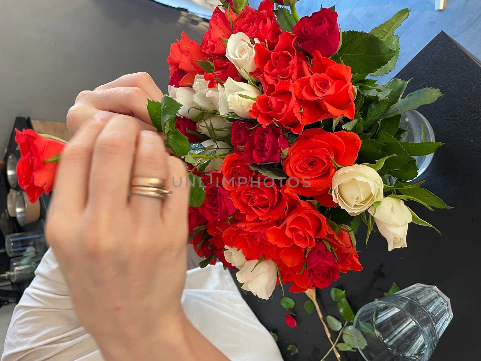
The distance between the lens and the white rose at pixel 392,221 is 9.0 inches.
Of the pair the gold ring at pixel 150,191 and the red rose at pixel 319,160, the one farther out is the red rose.
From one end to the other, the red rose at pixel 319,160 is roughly 2.0 inches.
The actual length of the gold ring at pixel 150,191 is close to 0.8 inches.
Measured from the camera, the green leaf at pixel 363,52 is 9.6 inches away.
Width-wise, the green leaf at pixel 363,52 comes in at 1.4 inches.
